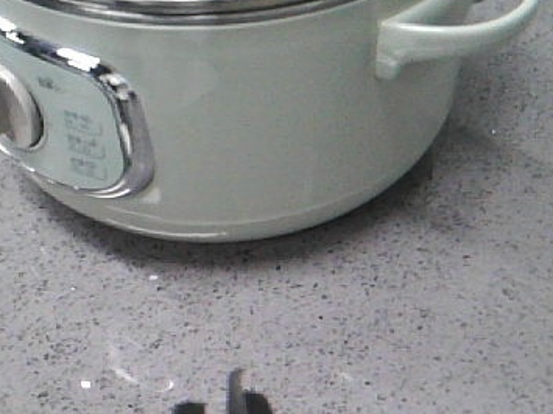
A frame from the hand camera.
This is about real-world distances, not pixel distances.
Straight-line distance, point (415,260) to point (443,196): 4.7 cm.
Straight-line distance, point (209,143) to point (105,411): 11.9 cm.
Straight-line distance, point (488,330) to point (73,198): 19.3 cm.
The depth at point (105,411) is 31.0 cm.
